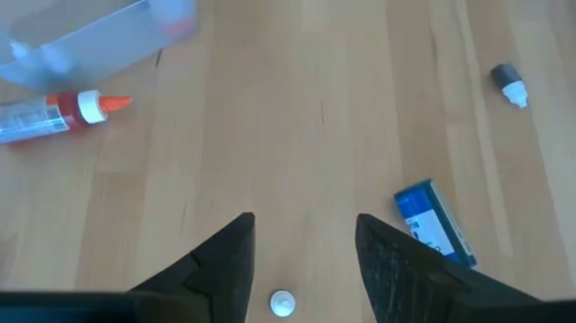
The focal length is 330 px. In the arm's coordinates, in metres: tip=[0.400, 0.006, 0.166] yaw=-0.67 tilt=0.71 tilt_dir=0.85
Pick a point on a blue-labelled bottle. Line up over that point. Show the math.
Blue-labelled bottle: pixel (434, 223)
Where the gripper would land: (275, 273)
Gap right in the picture ~ 0.124 m
Gap up in the picture ~ 0.037 m
Picture right, in the arm's axes = (cos(yaw), sin(yaw)) = (cos(-0.67), sin(-0.67)) = (0.784, -0.621)
Picture up, in the arm's axes = (-sin(yaw), cos(yaw)) = (0.621, 0.784)
Move = gap right * picture right + gap up * picture up = 0.124 * (0.784, -0.621) + 0.037 * (0.621, 0.784) = (0.120, -0.048) m
Target = tip + move = (0.400, 0.006) + (0.120, -0.048) = (0.520, -0.042) m
Length of the move = sqrt(0.120**2 + (-0.048)**2) = 0.129 m
Already lined up (within 0.02 m)? 0.129 >= 0.02, so no
